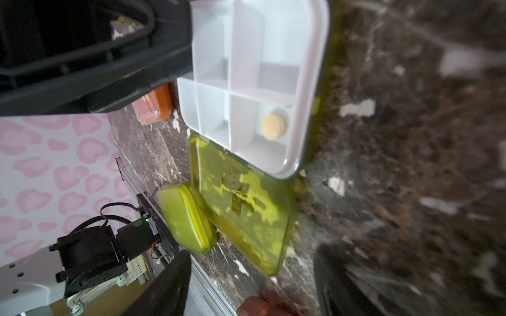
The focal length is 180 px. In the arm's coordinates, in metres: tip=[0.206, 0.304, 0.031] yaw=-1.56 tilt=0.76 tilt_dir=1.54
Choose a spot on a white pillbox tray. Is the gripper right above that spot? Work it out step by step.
White pillbox tray: pixel (213, 109)
Where the gripper would land: (279, 231)
Offset right in the image ≈ -0.041 m
Offset up in the image ≈ 0.067 m
Image right, in the arm's axes = (cos(yaw), sin(yaw)) = (cos(-1.56), sin(-1.56)) = (0.011, -1.000)
Image up, in the arm's axes = (-sin(yaw), cos(yaw)) = (1.000, 0.011)
Move = offset right × image right + offset up × image up = -0.041 × (0.011, -1.000) + 0.067 × (1.000, 0.011) = (0.067, 0.042) m
Target = tip + move = (0.206, 0.304) + (0.067, 0.042) = (0.273, 0.346) m
Distance to move = √(0.067² + 0.042²) = 0.079 m
Lined up (within 0.02 m)? 0.079 ≥ 0.02, so no
